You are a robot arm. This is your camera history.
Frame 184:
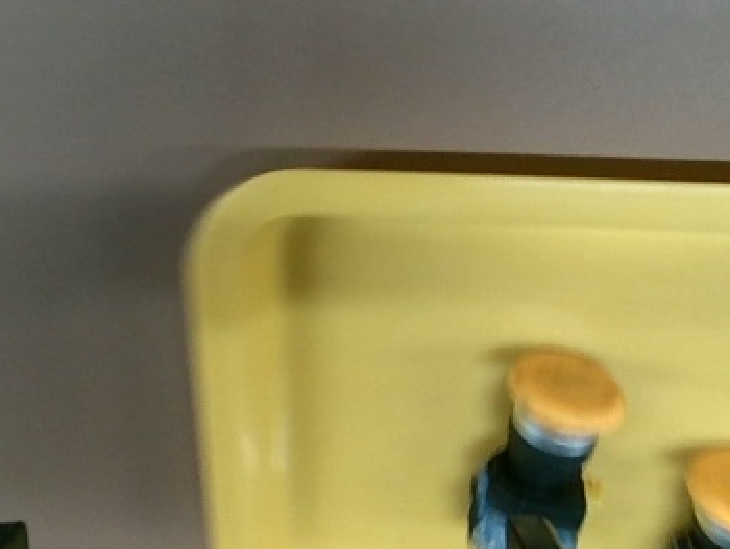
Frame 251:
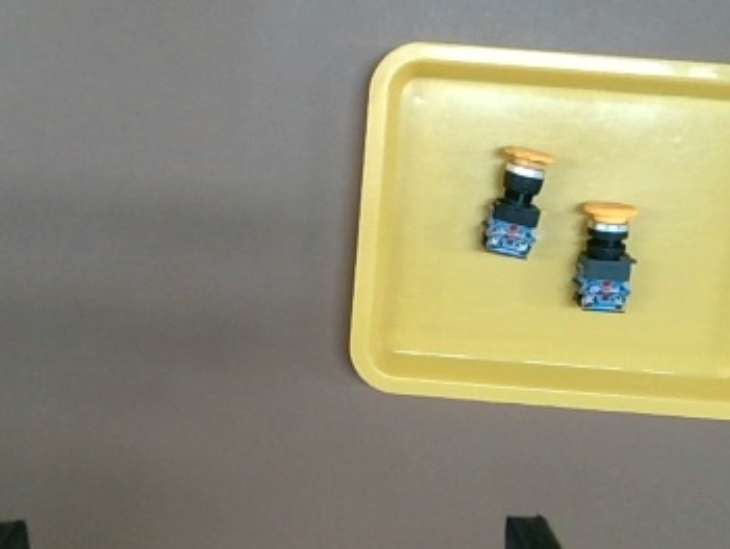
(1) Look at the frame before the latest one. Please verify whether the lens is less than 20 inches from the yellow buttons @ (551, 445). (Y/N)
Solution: Y.
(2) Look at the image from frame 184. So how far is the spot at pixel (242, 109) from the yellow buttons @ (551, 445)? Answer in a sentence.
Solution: A string stretched from the spot at pixel (242, 109) to the yellow buttons @ (551, 445) would measure 6.0 inches.
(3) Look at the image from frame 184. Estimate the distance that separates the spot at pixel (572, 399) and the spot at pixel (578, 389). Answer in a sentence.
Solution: The straight-line distance between the spot at pixel (572, 399) and the spot at pixel (578, 389) is 0.2 inches.
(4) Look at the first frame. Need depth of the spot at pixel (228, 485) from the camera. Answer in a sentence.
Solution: The range from the camera to the spot at pixel (228, 485) is 11.9 inches.
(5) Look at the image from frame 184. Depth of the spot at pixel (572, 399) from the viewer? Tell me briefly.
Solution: The depth of the spot at pixel (572, 399) is 11.0 inches.
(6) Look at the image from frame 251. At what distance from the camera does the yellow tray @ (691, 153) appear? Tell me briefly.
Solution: The yellow tray @ (691, 153) sits 24.4 inches from the camera.
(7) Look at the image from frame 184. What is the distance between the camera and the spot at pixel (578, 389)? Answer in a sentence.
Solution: Measured from the camera, the spot at pixel (578, 389) is 11.1 inches away.
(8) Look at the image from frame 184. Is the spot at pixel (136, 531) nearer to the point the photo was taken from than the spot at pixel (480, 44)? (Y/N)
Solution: N.
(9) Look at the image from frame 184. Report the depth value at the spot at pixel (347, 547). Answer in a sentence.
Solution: Looking through the camera, the spot at pixel (347, 547) is about 13.5 inches away.
